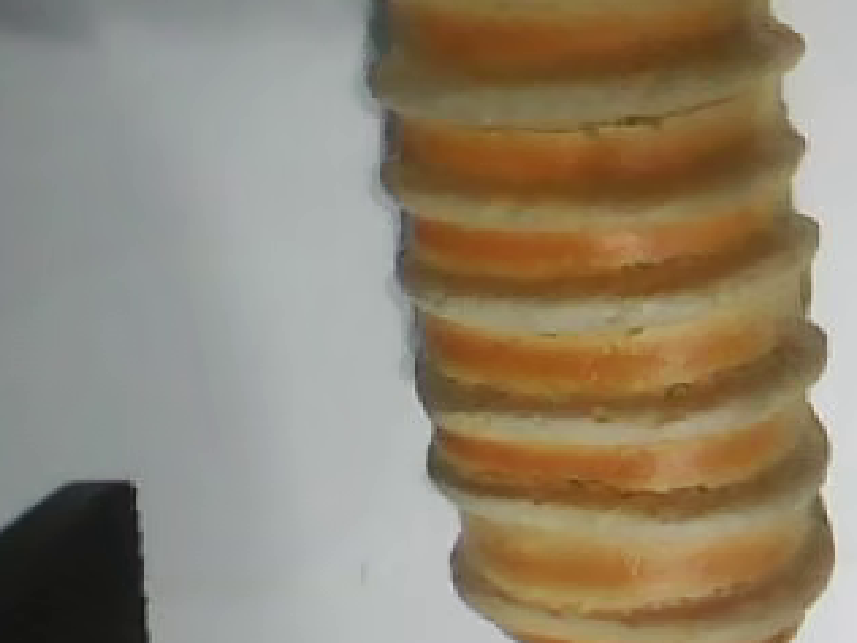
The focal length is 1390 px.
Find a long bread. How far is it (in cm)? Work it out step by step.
Pixel: (592, 221)
Edges: (398, 247), (801, 212)
Apparent span = √((801 - 398)² + (247 - 212)²) = 405 px
Physical span ≈ 5.5 cm
Distance from the camera = focal length · physical span / apparent span = 1390 · 5.5 / 405 = 18.9 cm
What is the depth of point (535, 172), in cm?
17.6
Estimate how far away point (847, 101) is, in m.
0.22
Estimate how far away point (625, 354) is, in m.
0.18
